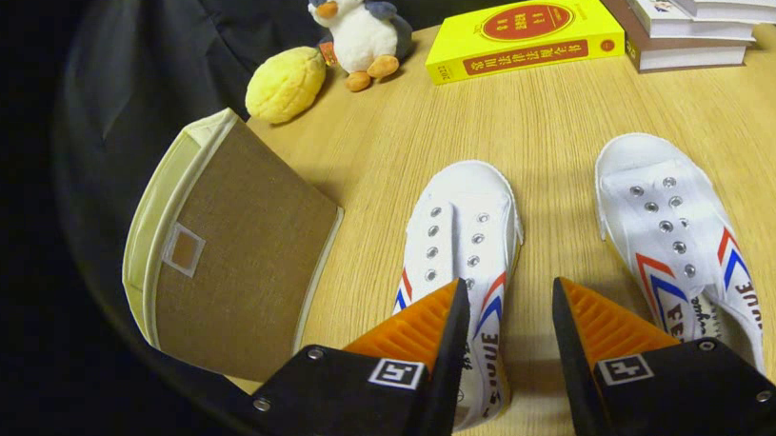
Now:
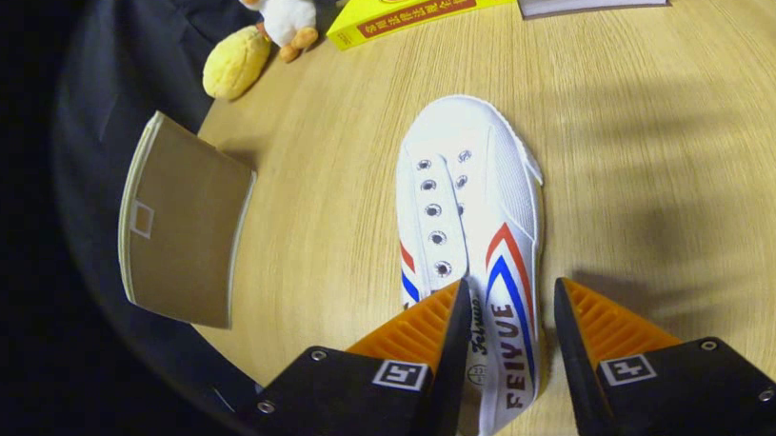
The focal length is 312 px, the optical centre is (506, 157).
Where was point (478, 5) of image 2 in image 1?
[590, 55]
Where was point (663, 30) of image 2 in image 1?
[748, 87]
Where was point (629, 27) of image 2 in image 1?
[724, 84]
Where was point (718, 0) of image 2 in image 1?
[775, 60]
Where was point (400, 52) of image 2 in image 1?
[518, 92]
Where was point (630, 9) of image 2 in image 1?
[720, 68]
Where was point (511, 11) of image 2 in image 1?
[624, 64]
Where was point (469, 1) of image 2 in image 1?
[583, 50]
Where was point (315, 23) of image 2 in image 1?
[395, 52]
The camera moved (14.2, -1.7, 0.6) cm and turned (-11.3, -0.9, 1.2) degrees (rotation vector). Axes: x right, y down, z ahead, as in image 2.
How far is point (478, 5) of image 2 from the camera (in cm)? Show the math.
In image 1: (590, 55)
Lens distortion: too large to triangulate
Depth by eye ~ 33.0 cm
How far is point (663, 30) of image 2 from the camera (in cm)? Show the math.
In image 1: (748, 87)
Lens distortion: too large to triangulate
Depth by eye ~ 24.8 cm
